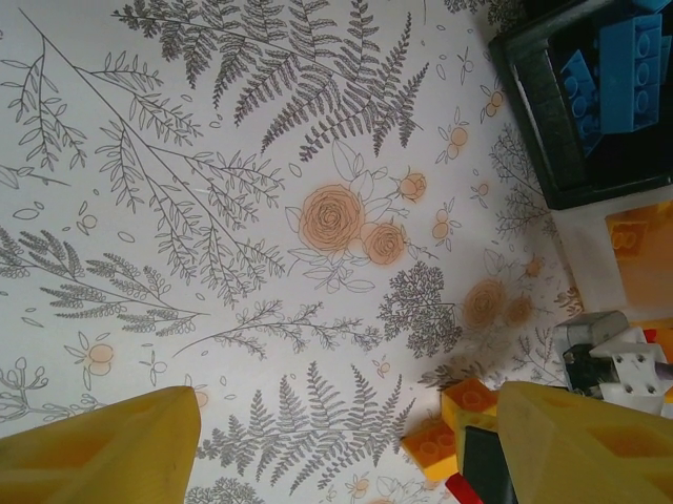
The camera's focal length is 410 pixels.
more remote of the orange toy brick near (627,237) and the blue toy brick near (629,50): orange toy brick
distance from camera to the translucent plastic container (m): 0.334
